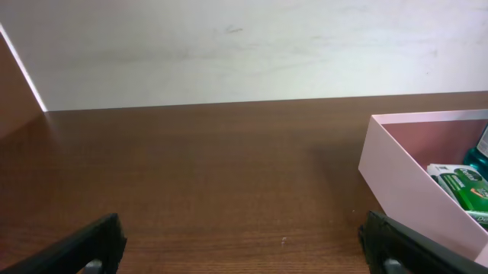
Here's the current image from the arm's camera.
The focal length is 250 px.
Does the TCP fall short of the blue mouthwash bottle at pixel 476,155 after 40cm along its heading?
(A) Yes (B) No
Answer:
B
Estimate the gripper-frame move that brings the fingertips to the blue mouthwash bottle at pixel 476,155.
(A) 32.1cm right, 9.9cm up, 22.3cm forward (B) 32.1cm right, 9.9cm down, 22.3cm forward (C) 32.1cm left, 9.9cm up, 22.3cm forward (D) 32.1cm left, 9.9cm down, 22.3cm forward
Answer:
B
